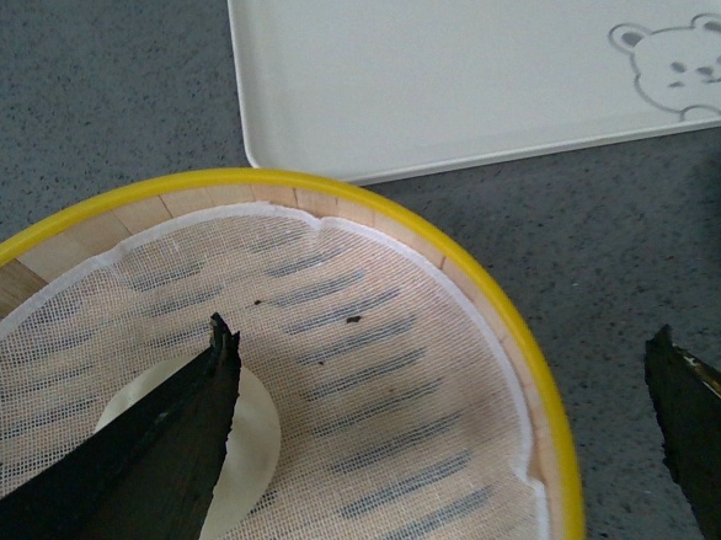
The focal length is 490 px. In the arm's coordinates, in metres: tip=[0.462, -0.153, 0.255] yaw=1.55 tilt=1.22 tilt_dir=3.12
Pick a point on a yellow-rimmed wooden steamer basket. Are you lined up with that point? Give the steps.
Yellow-rimmed wooden steamer basket: pixel (438, 497)
Going straight down, the gripper lands at: (408, 477)
Gap right in the image ~ 0.010 m
Gap up in the image ~ -0.006 m
Image right, in the arm's axes = (cos(yaw), sin(yaw)) = (cos(1.55), sin(1.55)) = (0.021, 1.000)
Image up, in the arm's axes = (-sin(yaw), cos(yaw)) = (-1.000, 0.021)
Move = gap right * image right + gap up * image up = 0.010 * (0.021, 1.000) + (-0.006) * (-1.000, 0.021) = (0.006, 0.010) m
Target = tip + move = (0.462, -0.153) + (0.006, 0.010) = (0.468, -0.143) m
Length of the move = sqrt(0.006**2 + 0.010**2) = 0.012 m
Lined up (within 0.02 m)? 0.012 < 0.02, so yes
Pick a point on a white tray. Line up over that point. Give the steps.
White tray: pixel (496, 54)
Going straight down, the gripper lands at: (408, 477)
Gap right in the image ~ 0.060 m
Gap up in the image ~ 0.261 m
Image right, in the arm's axes = (cos(yaw), sin(yaw)) = (cos(1.55), sin(1.55)) = (0.021, 1.000)
Image up, in the arm's axes = (-sin(yaw), cos(yaw)) = (-1.000, 0.021)
Move = gap right * image right + gap up * image up = 0.060 * (0.021, 1.000) + 0.261 * (-1.000, 0.021) = (-0.260, 0.065) m
Target = tip + move = (0.462, -0.153) + (-0.260, 0.065) = (0.202, -0.088) m
Length of the move = sqrt((-0.260)**2 + 0.065**2) = 0.268 m
Lined up already (within 0.02 m)? 0.268 >= 0.02, so no
